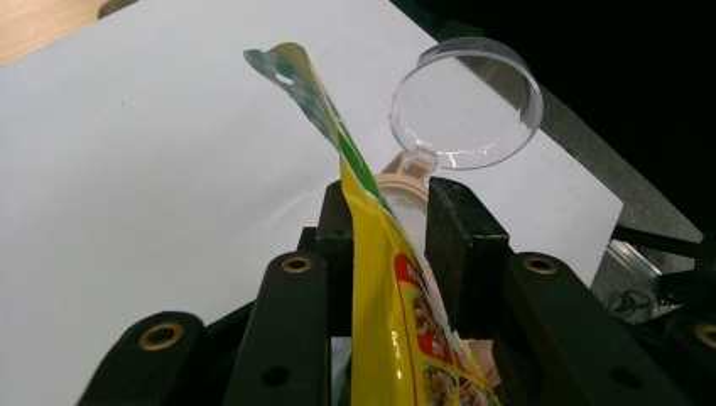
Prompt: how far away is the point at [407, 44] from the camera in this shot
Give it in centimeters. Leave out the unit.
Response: 41.4

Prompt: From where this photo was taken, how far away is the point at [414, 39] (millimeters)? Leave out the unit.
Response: 420

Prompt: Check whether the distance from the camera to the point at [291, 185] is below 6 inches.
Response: No

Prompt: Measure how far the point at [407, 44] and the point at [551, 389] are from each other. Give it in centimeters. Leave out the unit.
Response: 41.5

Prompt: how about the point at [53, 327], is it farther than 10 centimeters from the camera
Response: Yes

